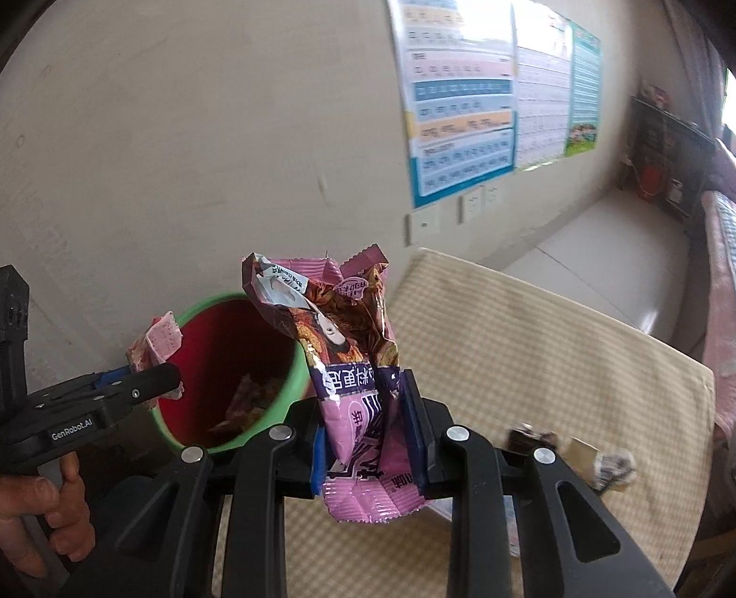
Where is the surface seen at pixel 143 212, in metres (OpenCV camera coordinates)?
(-0.347, -0.138, 0.336)

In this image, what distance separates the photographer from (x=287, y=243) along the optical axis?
52.1cm

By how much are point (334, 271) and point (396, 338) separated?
0.23 m

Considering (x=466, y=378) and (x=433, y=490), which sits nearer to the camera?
(x=433, y=490)

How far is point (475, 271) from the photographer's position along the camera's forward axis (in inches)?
15.43

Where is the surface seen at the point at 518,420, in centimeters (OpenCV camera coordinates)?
(15.1, 12.1, 24.5)

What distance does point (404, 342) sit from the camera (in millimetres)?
331

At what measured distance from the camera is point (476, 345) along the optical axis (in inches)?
12.32

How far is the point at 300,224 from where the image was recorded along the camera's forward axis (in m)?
0.51

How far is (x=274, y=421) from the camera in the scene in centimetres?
25.3

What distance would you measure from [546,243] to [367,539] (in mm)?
1260

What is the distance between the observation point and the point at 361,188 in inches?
20.98

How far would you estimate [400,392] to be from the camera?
9.9 centimetres

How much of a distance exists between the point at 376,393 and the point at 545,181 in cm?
110.7

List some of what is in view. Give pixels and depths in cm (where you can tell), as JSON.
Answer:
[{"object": "checked table", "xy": [531, 347], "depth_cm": 29.7}, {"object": "bin", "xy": [290, 372]}]

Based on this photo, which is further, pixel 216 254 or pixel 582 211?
pixel 582 211

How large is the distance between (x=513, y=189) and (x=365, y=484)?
926 mm
